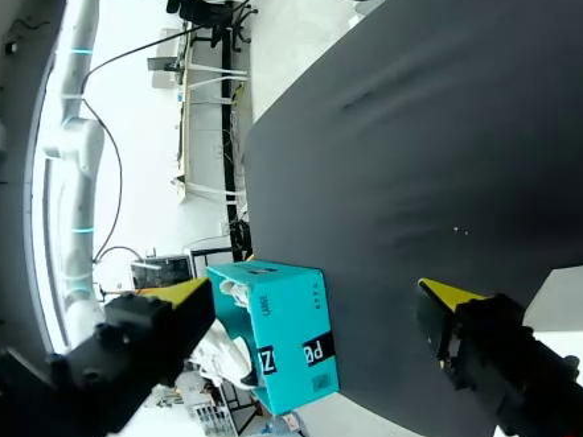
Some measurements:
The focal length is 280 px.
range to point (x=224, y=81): 3.453 meters
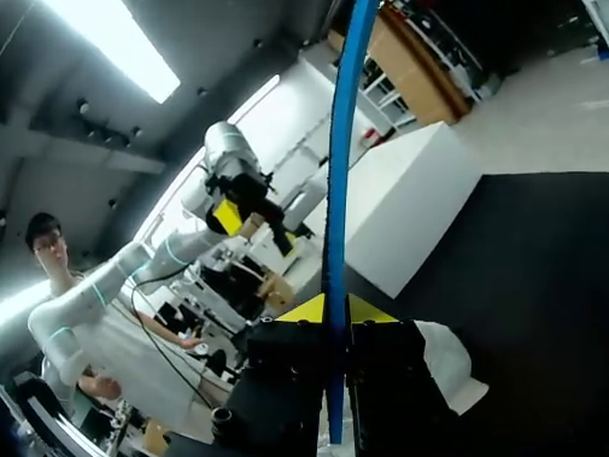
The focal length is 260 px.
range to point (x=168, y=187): 4.426 meters
